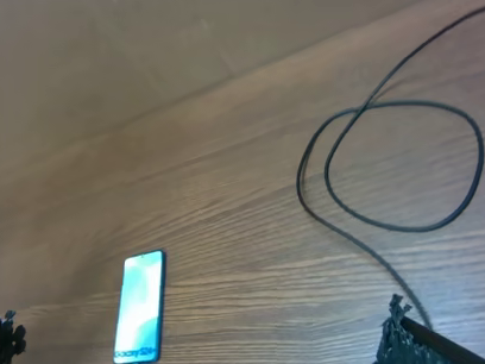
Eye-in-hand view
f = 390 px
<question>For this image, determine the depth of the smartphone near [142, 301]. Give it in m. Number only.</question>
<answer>0.560</answer>
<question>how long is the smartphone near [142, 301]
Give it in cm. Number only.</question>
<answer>16.0</answer>
